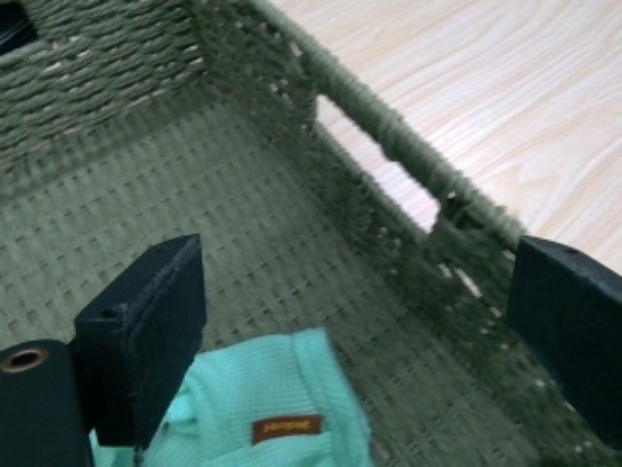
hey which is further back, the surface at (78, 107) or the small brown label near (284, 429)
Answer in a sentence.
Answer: Comparing the surface at (78, 107) with the small brown label near (284, 429), the object at greater depth is the surface at (78, 107).
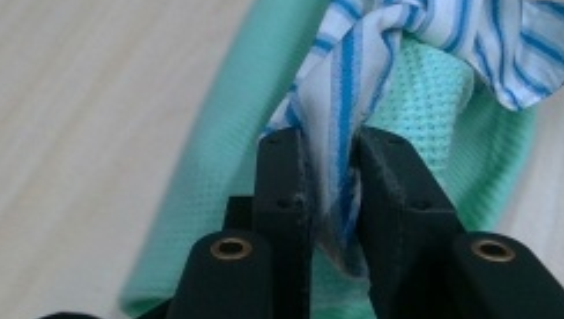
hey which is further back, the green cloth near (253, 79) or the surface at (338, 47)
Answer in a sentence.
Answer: Comparing the green cloth near (253, 79) with the surface at (338, 47), the object at greater depth is the green cloth near (253, 79).
